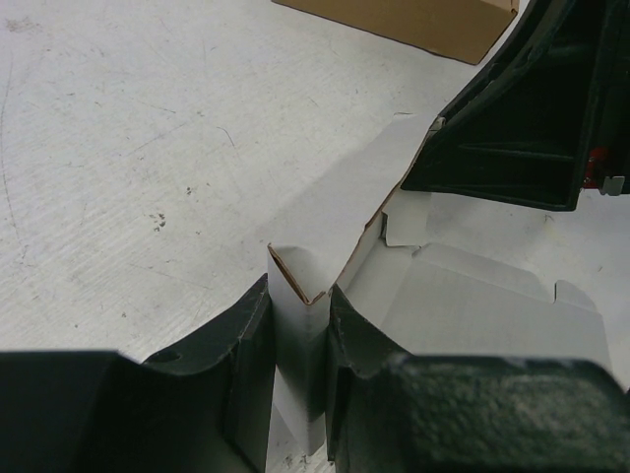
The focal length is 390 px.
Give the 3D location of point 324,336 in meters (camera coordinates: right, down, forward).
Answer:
(0.003, 0.022, 0.088)

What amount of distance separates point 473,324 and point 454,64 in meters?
0.215

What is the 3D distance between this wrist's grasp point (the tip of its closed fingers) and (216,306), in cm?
8.4

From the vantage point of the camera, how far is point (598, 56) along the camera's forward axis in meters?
0.131

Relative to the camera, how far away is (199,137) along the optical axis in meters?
0.251

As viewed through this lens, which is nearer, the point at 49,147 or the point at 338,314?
the point at 338,314

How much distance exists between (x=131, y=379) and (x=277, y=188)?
220 millimetres

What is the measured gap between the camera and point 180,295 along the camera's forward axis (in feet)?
0.700

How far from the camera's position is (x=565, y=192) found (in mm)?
161

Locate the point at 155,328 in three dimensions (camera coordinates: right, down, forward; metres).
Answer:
(-0.084, 0.047, 0.205)

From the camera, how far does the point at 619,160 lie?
149 mm

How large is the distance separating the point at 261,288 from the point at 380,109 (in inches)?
8.23

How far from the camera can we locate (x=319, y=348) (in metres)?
0.081

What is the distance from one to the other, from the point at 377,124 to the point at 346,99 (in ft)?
0.100

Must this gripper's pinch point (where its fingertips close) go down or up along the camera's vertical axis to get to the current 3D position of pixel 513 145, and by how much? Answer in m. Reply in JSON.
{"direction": "up", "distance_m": 0.058}

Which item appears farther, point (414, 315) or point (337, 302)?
point (414, 315)

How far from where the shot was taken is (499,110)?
0.160 m

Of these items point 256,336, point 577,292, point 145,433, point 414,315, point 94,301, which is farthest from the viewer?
point 577,292

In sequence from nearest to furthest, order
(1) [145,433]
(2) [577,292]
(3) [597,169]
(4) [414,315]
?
(1) [145,433] < (3) [597,169] < (4) [414,315] < (2) [577,292]

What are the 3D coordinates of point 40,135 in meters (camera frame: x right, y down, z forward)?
(-0.166, -0.064, 0.233)

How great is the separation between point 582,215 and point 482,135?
0.171 m

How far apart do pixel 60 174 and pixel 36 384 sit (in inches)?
9.34

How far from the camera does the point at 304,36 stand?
300mm

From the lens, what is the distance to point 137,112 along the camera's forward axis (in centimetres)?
25.0

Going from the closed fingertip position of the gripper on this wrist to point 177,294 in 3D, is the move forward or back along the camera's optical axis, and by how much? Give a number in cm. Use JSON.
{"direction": "forward", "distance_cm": 6.4}

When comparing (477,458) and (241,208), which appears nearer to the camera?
(477,458)

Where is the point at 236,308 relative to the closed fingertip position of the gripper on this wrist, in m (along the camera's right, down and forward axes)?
(-0.016, 0.001, -0.044)
